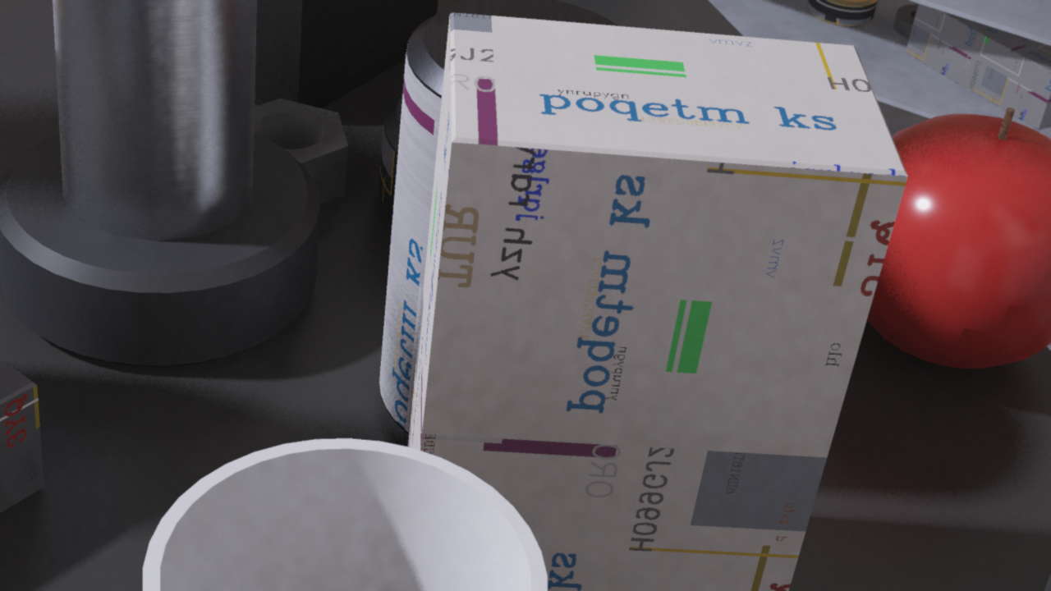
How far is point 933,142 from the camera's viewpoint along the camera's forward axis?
53.7 centimetres

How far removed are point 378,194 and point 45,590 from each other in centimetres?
21.4

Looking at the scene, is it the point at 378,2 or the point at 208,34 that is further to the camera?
the point at 378,2

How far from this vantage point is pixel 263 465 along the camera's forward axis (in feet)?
1.112

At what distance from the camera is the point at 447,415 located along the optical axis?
0.399m

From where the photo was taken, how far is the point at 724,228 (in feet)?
1.218

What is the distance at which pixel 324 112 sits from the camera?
2.014ft

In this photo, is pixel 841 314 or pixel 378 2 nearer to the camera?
pixel 841 314

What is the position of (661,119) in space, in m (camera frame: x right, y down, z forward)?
(0.029, -0.038, 0.371)

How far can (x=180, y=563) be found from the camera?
327 mm

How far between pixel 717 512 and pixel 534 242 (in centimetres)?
9.3

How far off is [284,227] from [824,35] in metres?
1.677

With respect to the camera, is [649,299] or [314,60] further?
[314,60]

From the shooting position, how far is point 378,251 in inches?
23.01

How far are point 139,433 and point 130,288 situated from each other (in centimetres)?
4.2

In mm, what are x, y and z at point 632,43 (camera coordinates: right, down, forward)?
(25, -58, 398)

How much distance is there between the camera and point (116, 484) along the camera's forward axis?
0.480m

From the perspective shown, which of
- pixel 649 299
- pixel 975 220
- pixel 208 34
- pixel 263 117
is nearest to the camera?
pixel 649 299

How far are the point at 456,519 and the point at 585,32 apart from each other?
0.401ft

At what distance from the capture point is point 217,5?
1.571ft

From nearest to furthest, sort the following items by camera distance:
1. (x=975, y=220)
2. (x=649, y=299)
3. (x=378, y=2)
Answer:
(x=649, y=299)
(x=975, y=220)
(x=378, y=2)

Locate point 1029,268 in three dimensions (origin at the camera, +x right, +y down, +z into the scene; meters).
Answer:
(0.151, -0.008, 0.519)

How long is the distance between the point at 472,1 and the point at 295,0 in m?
0.160
